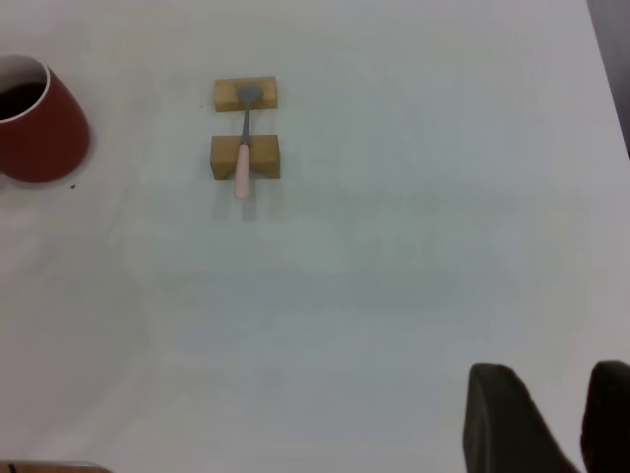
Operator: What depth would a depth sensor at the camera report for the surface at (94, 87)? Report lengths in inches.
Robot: approximately 24.2 inches
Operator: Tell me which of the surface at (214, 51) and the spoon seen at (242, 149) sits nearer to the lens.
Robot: the spoon seen at (242, 149)
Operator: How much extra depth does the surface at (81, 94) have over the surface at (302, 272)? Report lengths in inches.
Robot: approximately 3.7 inches
